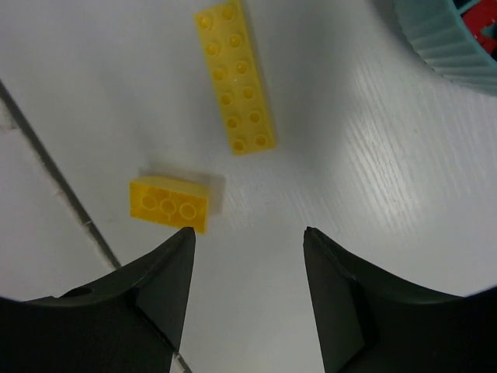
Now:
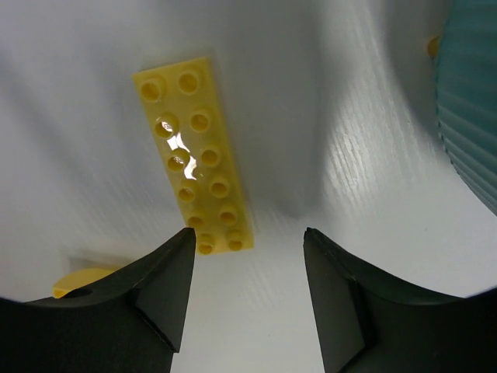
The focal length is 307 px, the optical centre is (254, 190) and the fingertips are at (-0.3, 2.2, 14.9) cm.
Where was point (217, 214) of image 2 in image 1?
[247, 116]
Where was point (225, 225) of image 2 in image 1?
[253, 124]
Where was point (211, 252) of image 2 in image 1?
[242, 150]
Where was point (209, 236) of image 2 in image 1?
[241, 136]
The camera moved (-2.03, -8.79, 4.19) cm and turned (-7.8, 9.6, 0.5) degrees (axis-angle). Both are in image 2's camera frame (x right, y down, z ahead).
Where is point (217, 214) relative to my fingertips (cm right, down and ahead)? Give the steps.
Match in image 1: (247, 116)
Lens distortion: small
With the camera's turn undone = (247, 116) rotated by (7.8, -9.6, -0.5) degrees = (192, 68)
Disparity in y = 68 - 214 = -146 px
Pixels from centre = 68 - 190 = -122 px
Depth = (focal length * move down - pixels from centre * move ahead) / disparity = (307 * (-8.79) - (-122) * 4.19) / (-146) = (-2698.53 - (-511.18)) / (-146) = -2187.35 / (-146) = 15.0 cm
Right of the camera = (x - centre x) * depth / focal length = (217 - 254) * 15.0 / 307 = -1.8 cm
Down from the camera = (y - centre y) * depth / focal length = (214 - 190) * 15.0 / 307 = 1.2 cm
From the fingertips = (right, down, depth) - fingertips = (-1.8, 1.2, 15.0) - (-0.3, 2.2, 14.9) = (-1.5, -1.0, 0.1) cm
Between the fingers? maybe
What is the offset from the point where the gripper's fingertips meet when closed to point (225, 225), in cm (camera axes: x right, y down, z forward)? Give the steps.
Match in image 1: (253, 124)
Lens distortion: small
With the camera's turn undone = (253, 124) rotated by (7.8, -9.6, -0.5) degrees = (199, 77)
Disparity in y = 77 - 225 = -148 px
Pixels from centre = 77 - 190 = -113 px
Depth = (focal length * move down - pixels from centre * move ahead) / disparity = (307 * (-8.79) - (-113) * 4.19) / (-148) = (-2698.53 - (-473.47)) / (-148) = -2225.06 / (-148) = 15.0 cm
Right of the camera = (x - centre x) * depth / focal length = (225 - 254) * 15.0 / 307 = -1.4 cm
Down from the camera = (y - centre y) * depth / focal length = (225 - 190) * 15.0 / 307 = 1.7 cm
From the fingertips = (right, down, depth) - fingertips = (-1.4, 1.7, 15.0) - (-0.3, 2.2, 14.9) = (-1.1, -0.5, 0.1) cm
Between the fingers? yes
